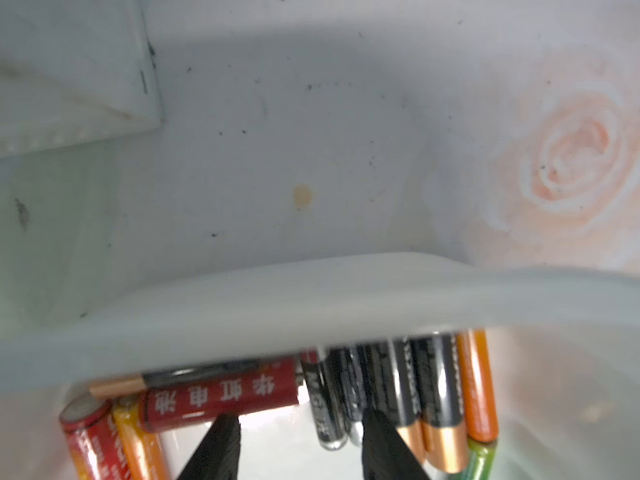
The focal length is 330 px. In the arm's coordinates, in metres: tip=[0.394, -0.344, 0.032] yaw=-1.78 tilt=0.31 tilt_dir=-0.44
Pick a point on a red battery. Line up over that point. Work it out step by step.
Red battery: at (218, 398)
Going straight down, the gripper lands at: (300, 402)
Error right in the picture ≈ -0.025 m
Error up in the picture ≈ 0.002 m
Picture right, in the arm's axes = (cos(yaw), sin(yaw)) = (cos(-1.78), sin(-1.78)) = (-0.208, -0.978)
Picture up, in the arm's axes = (-sin(yaw), cos(yaw)) = (0.978, -0.208)
Move = error right × picture right + error up × picture up = -0.025 × (-0.208, -0.978) + 0.002 × (0.978, -0.208) = (0.007, 0.024) m
Target = tip + move = (0.394, -0.344) + (0.007, 0.024) = (0.401, -0.320) m
Length of the move = √(0.007² + 0.024²) = 0.025 m
Already lined up (within 0.02 m)? 0.025 ≥ 0.02, so no
